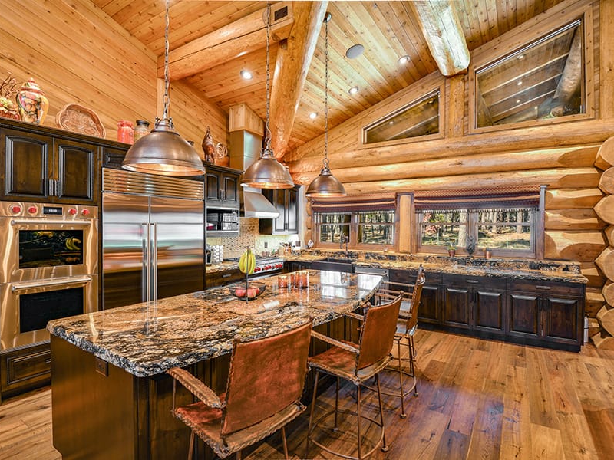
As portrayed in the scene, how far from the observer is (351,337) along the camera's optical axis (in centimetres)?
306

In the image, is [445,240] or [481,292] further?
[445,240]

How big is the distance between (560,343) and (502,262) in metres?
1.24

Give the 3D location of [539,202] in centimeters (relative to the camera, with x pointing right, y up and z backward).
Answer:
(330, 39, -440)

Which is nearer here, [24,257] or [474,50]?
[24,257]

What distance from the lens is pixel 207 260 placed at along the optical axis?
16.3 ft

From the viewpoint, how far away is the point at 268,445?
7.18 ft

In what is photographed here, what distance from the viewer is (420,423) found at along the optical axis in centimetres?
239

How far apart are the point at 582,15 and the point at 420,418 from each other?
222 inches

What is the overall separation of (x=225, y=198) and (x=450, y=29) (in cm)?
381

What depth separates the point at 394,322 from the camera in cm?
206

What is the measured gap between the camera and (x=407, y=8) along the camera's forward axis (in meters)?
3.97

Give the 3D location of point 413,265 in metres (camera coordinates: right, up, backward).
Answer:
(1.67, -0.56, -4.94)

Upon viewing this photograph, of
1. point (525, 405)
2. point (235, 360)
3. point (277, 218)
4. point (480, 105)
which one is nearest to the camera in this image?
point (235, 360)

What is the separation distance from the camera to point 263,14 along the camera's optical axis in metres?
3.77

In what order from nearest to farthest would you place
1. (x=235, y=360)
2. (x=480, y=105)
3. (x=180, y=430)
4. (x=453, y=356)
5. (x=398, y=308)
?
(x=235, y=360) < (x=180, y=430) < (x=398, y=308) < (x=453, y=356) < (x=480, y=105)

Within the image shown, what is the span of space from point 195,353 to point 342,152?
5.17 metres

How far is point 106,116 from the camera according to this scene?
13.4 ft

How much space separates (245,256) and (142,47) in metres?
3.81

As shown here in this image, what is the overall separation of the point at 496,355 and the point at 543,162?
2738 mm

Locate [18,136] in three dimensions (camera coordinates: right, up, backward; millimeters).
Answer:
(-2486, 806, -2885)

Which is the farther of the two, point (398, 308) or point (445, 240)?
point (445, 240)

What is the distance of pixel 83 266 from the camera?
3287mm
